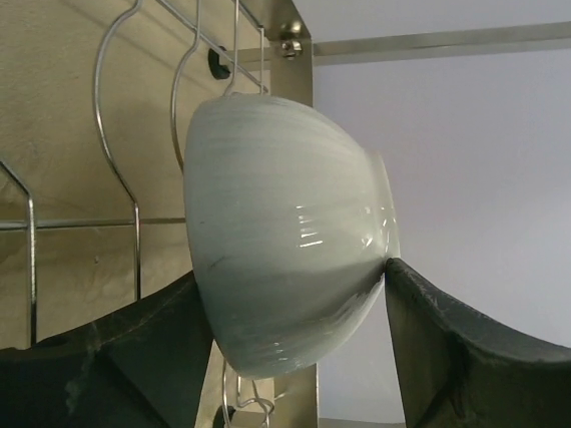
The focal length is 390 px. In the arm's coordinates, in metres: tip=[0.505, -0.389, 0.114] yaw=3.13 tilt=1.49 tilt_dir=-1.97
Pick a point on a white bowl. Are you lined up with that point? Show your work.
White bowl: at (291, 207)
Where the gripper would land if lowered straight down: (86, 274)
Gap right in the picture ≈ -0.046 m, ignoring height (the point only appears right of the landing spot because of the viewpoint)
Gap up in the picture ≈ 0.007 m
Picture right, in the arm's axes = (cos(yaw), sin(yaw)) = (cos(3.13), sin(3.13)) = (-1.000, 0.012)
Picture up, in the arm's axes = (-sin(yaw), cos(yaw)) = (-0.012, -1.000)
Move = gap right · picture right + gap up · picture up = -0.046 · (-1.000, 0.012) + 0.007 · (-0.012, -1.000) = (0.046, -0.008) m
New position = tip + move = (0.505, -0.389) + (0.046, -0.008) = (0.551, -0.397) m
Distance to move = √(0.046² + (-0.008)²) = 0.047 m
Lined up (within 0.02 m)? 0.047 ≥ 0.02, so no
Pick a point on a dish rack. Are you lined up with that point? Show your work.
Dish rack: at (261, 11)
Where the gripper would land if lowered straight down: (86, 274)
Gap right in the picture ≈ 0.023 m
Gap up in the picture ≈ 0.156 m
Picture right, in the arm's axes = (cos(yaw), sin(yaw)) = (cos(3.13), sin(3.13)) = (-1.000, 0.012)
Picture up, in the arm's axes = (-sin(yaw), cos(yaw)) = (-0.012, -1.000)
Move = gap right · picture right + gap up · picture up = 0.023 · (-1.000, 0.012) + 0.156 · (-0.012, -1.000) = (-0.025, -0.156) m
New position = tip + move = (0.505, -0.389) + (-0.025, -0.156) = (0.480, -0.545) m
Distance to move = √((-0.025)² + (-0.156)²) = 0.158 m
Lined up (within 0.02 m)? 0.158 ≥ 0.02, so no
